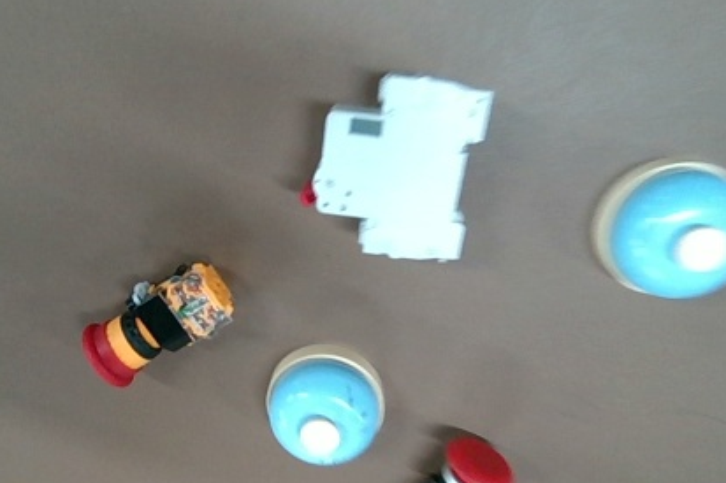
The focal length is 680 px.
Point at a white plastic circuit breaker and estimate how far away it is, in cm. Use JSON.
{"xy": [391, 171], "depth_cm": 29.4}
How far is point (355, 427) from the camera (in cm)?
34.6
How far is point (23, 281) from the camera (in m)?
0.37
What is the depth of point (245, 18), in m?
0.31
